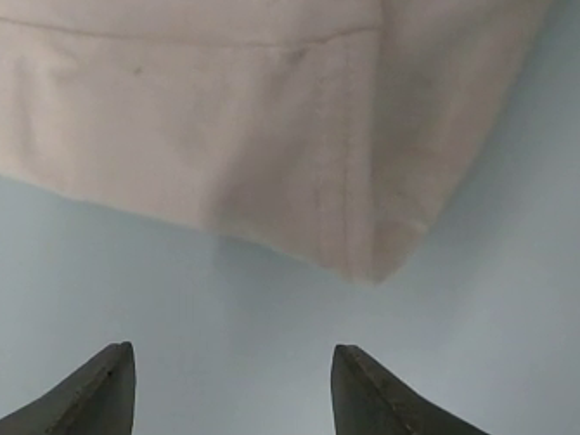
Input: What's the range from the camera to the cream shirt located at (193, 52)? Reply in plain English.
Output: Measured from the camera, the cream shirt located at (193, 52) is 17.2 centimetres away.
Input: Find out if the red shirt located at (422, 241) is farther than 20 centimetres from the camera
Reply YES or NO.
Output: I can't answer that: there isn't a red shirt in the photo.
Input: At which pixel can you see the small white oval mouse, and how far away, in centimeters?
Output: I can't find the small white oval mouse in this picture.
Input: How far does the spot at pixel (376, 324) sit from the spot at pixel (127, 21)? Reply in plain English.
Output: The distance of the spot at pixel (127, 21) from the spot at pixel (376, 324) is about 10.5 centimetres.
